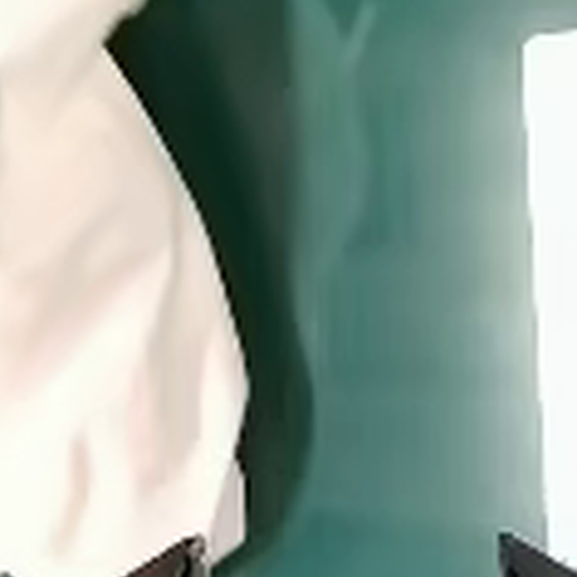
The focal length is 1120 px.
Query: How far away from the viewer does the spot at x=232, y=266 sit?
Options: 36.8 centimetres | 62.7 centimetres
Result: 36.8 centimetres
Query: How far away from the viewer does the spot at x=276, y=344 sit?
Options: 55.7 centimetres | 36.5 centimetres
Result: 36.5 centimetres
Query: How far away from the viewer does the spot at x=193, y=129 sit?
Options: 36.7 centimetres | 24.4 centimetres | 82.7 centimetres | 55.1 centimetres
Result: 36.7 centimetres
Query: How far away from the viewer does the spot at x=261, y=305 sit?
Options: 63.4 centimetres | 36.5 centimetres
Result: 36.5 centimetres
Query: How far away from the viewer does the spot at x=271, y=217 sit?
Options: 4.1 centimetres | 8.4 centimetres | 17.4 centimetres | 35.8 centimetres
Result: 35.8 centimetres
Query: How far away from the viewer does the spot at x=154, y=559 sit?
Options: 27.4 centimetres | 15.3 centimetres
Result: 15.3 centimetres
